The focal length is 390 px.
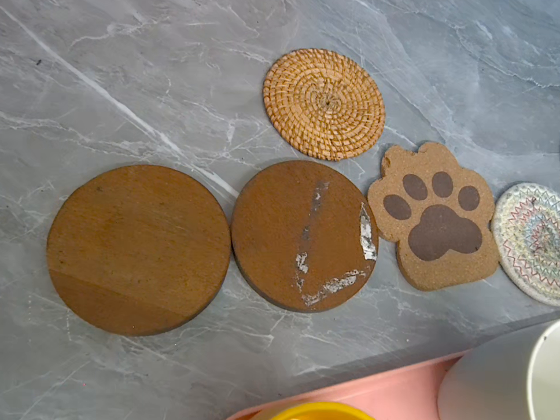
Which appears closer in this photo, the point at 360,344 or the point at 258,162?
the point at 360,344

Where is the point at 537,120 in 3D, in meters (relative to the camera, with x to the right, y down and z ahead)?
(0.263, -0.085, 0.379)

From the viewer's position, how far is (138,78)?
1.077 feet

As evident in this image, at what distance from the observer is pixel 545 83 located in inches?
15.89

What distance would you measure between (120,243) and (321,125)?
0.17 m

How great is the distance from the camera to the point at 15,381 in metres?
0.23

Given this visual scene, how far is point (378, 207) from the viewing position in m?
0.31

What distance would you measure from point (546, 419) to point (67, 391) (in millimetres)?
290

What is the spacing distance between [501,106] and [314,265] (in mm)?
262

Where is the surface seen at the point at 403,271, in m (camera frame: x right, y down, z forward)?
(0.096, 0.044, 0.290)

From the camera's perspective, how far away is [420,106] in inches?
14.28

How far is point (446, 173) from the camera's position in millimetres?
328

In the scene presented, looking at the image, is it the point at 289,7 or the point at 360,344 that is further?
the point at 289,7

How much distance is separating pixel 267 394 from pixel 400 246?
0.14 meters

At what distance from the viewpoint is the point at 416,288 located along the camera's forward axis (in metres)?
0.29

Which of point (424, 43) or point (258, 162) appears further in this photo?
point (424, 43)

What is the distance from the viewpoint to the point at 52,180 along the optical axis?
11.16 inches

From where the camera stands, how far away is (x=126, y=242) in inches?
10.35

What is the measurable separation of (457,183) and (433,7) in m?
0.20

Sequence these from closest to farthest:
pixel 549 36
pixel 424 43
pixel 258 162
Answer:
pixel 258 162 → pixel 424 43 → pixel 549 36

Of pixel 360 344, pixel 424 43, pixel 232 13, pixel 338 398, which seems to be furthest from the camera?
pixel 424 43

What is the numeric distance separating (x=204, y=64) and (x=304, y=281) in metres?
0.19

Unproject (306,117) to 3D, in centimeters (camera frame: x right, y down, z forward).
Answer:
(2.4, -7.1, 33.2)
